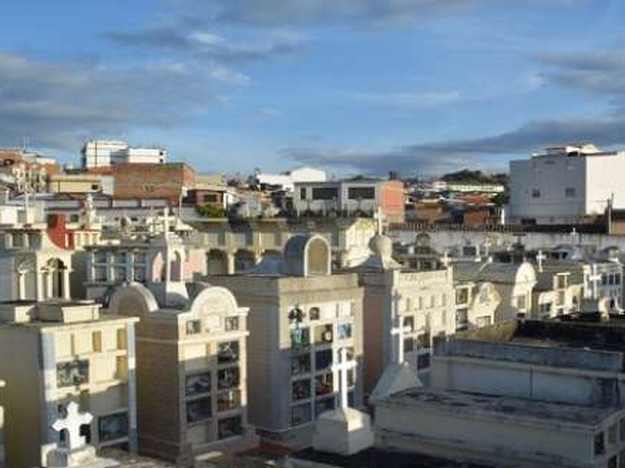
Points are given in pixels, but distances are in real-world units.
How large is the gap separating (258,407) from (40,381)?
30.1 ft

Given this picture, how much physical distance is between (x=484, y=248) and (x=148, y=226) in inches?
955

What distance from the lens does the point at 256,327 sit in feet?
96.8

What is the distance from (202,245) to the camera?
49.9 metres

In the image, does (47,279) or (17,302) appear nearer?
(17,302)

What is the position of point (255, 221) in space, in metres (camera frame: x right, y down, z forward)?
(-3.33, -0.75, 50.91)

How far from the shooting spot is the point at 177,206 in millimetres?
72700

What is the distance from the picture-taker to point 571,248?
63743 millimetres

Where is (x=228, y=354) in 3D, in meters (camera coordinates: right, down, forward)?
(-2.60, 3.79, 26.80)

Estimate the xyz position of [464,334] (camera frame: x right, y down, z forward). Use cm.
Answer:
(467, 310, 2563)

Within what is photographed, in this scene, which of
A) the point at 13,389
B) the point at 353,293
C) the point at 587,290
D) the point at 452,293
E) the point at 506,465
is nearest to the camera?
the point at 506,465

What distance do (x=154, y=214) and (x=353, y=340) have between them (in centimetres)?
3008

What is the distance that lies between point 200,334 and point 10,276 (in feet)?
35.8

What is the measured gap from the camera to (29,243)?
34247 mm

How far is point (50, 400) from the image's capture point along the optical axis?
22.5m

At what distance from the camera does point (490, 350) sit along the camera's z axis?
23238mm

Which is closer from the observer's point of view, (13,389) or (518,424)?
(518,424)

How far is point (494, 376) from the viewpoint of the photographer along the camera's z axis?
905 inches

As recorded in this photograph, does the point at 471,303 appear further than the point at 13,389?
Yes

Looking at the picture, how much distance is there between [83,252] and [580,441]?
22.6m

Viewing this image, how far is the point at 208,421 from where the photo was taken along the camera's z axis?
1040 inches

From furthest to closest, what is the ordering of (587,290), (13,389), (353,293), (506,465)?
(587,290) → (353,293) → (13,389) → (506,465)

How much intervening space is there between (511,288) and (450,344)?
1930 centimetres
